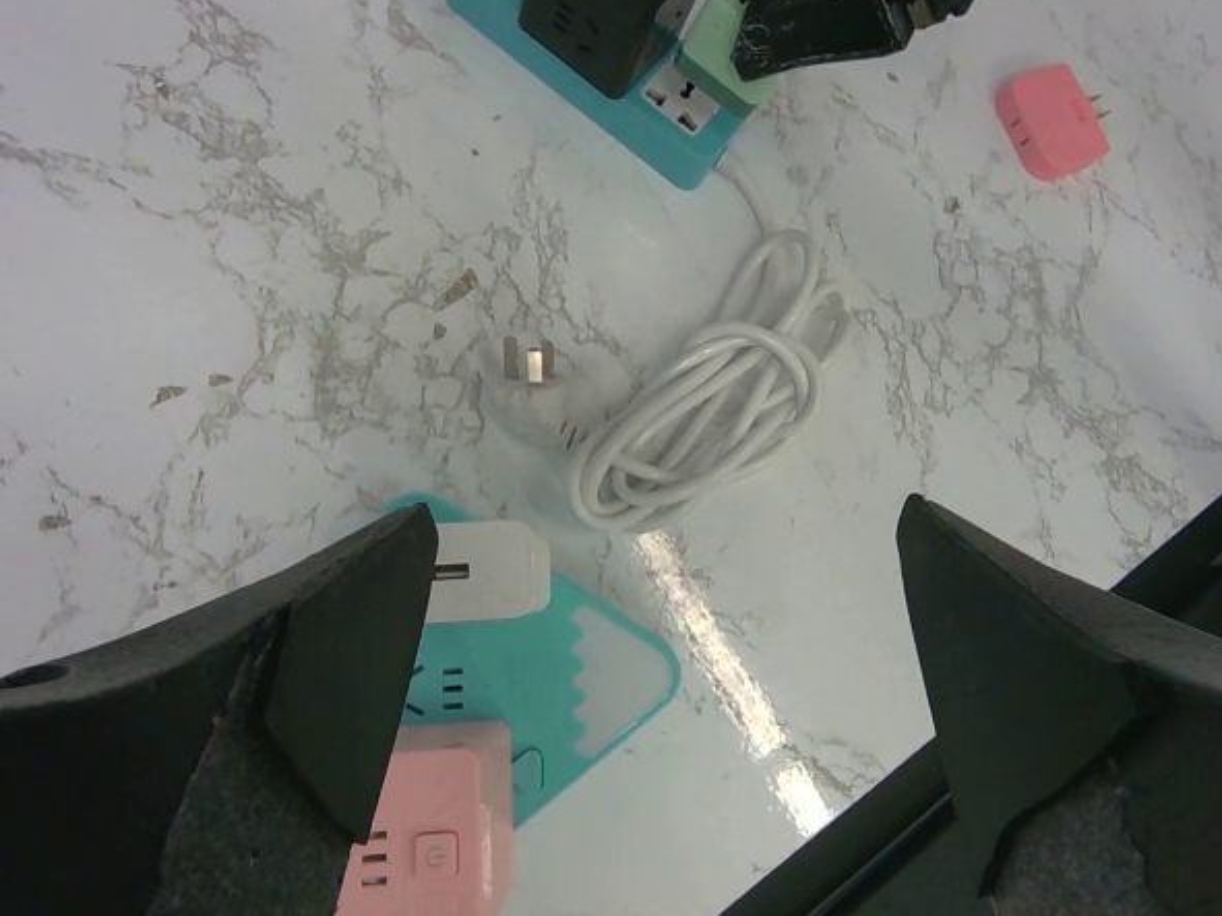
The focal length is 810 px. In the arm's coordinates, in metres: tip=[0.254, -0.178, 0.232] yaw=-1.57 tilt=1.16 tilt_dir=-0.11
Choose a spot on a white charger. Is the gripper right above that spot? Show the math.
White charger: pixel (493, 565)
Spot straight below the gripper: (553, 587)
Error right in the image ≈ -0.026 m
Error up in the image ≈ 0.004 m
Image right, in the arm's axes = (cos(yaw), sin(yaw)) = (cos(-1.57), sin(-1.57)) = (0.001, -1.000)
Image up, in the arm's axes = (-sin(yaw), cos(yaw)) = (1.000, 0.001)
Move = error right × image right + error up × image up = -0.026 × (0.001, -1.000) + 0.004 × (1.000, 0.001) = (0.004, 0.026) m
New position = tip + move = (0.254, -0.178) + (0.004, 0.026) = (0.258, -0.152) m
Length of the move = √(0.004² + 0.026²) = 0.026 m
Lined up (within 0.02 m)? 0.026 ≥ 0.02, so no
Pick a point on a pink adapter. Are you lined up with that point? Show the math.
Pink adapter: pixel (1049, 118)
Spot straight below the gripper: (553, 587)
Error right in the image ≈ 0.285 m
Error up in the image ≈ 0.279 m
Image right, in the arm's axes = (cos(yaw), sin(yaw)) = (cos(-1.57), sin(-1.57)) = (0.001, -1.000)
Image up, in the arm's axes = (-sin(yaw), cos(yaw)) = (1.000, 0.001)
Move = error right × image right + error up × image up = 0.285 × (0.001, -1.000) + 0.279 × (1.000, 0.001) = (0.279, -0.285) m
New position = tip + move = (0.254, -0.178) + (0.279, -0.285) = (0.533, -0.463) m
Length of the move = √(0.279² + (-0.285)²) = 0.399 m
Lined up (within 0.02 m)? 0.399 ≥ 0.02, so no
